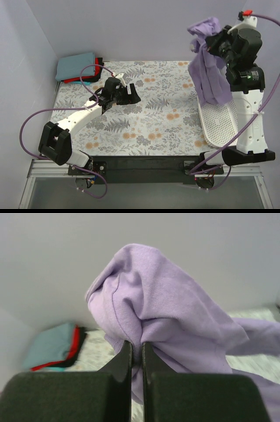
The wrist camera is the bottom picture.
1. So is the shirt near column 166, row 309 further from the camera than 240 millimetres, would you say?
no
2. So is pixel column 12, row 301 further from the camera than 400 millimetres, would you say?
yes
3. So is pixel column 210, row 258 further from the camera than 320 millimetres, would you say?
yes
4. So is pixel column 248, row 254 further from the camera than 320 millimetres, would you say?
yes
5. So is pixel column 5, row 273 further from the camera than 1600 millimetres, would you say?
no
